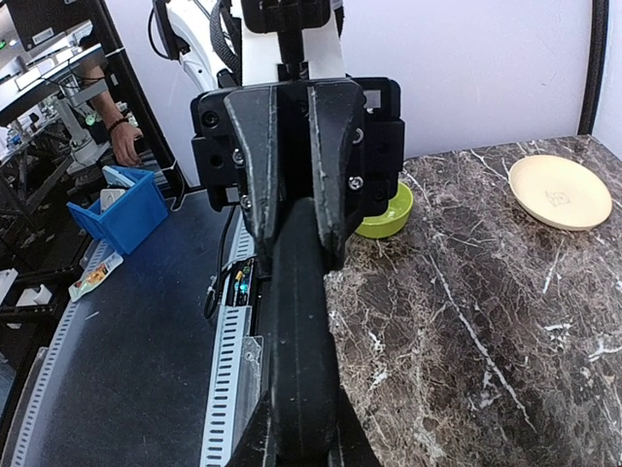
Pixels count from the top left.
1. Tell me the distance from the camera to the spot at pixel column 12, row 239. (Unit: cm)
244.0
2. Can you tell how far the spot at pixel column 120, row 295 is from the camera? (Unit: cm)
53.7
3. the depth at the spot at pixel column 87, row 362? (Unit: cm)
44.0
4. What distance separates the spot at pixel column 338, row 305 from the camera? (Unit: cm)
43.1
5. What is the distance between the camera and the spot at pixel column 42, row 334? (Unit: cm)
51.5
